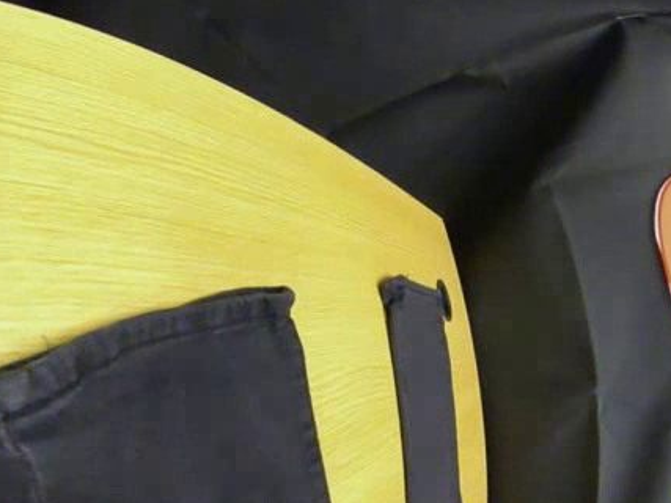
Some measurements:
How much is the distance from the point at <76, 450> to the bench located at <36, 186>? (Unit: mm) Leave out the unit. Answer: 109
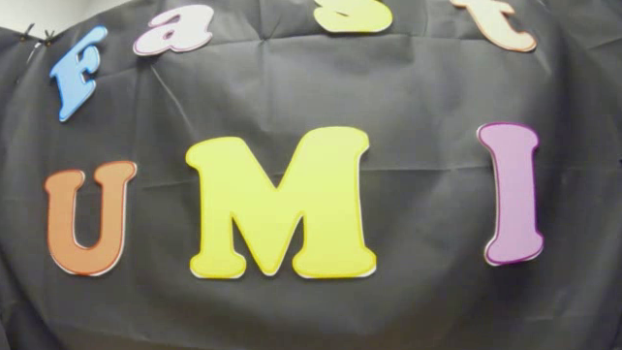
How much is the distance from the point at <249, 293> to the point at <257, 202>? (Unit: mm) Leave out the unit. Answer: 207
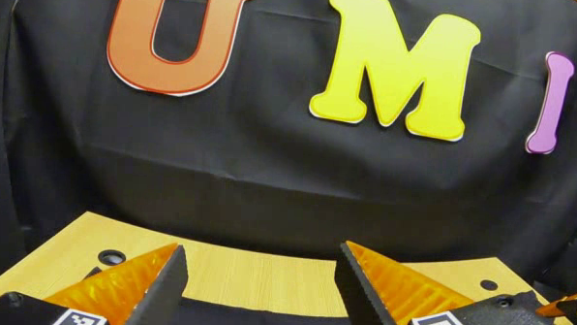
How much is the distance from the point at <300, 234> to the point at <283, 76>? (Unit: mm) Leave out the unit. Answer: 364
